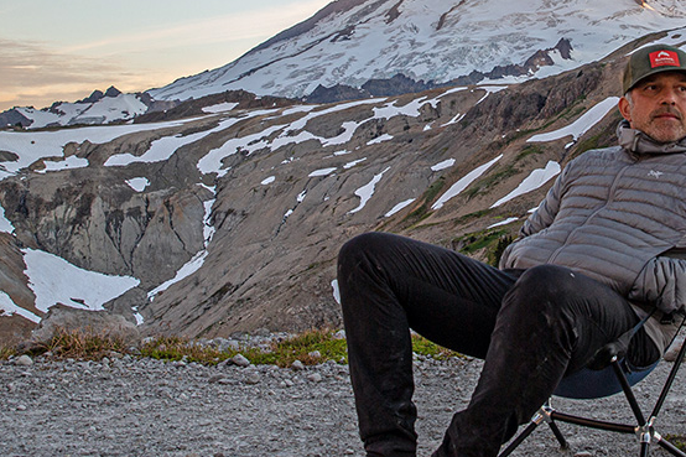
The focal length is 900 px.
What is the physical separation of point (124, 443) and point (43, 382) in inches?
87.5

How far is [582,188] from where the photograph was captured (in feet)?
15.7

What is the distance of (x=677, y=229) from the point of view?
14.4ft

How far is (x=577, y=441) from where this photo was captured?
5.66m

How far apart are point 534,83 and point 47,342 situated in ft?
239

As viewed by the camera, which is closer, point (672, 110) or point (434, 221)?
point (672, 110)

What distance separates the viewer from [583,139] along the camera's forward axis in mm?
60924

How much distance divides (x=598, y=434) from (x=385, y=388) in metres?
2.40

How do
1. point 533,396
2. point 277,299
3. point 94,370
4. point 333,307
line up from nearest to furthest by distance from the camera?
point 533,396 < point 94,370 < point 333,307 < point 277,299

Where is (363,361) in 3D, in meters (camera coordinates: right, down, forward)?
(0.09, 0.59, 4.10)

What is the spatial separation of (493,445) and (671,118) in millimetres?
1927

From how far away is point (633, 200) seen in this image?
14.8 ft

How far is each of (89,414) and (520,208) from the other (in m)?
47.3

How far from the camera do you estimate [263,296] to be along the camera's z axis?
60191 millimetres

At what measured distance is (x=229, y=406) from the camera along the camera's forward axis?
24.5 ft

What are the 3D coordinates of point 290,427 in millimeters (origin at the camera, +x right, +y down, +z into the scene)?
(-380, 1432, 6681)

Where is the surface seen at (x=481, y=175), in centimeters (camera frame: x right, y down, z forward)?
(1032, -404, 6696)

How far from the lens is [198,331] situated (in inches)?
2469

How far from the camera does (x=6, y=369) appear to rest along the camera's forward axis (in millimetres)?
8487

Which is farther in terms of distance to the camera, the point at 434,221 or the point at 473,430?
the point at 434,221

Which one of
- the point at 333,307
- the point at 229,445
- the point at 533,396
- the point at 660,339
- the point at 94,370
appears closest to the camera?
the point at 533,396

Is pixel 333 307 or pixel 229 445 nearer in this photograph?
pixel 229 445

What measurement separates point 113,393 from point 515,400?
499 cm
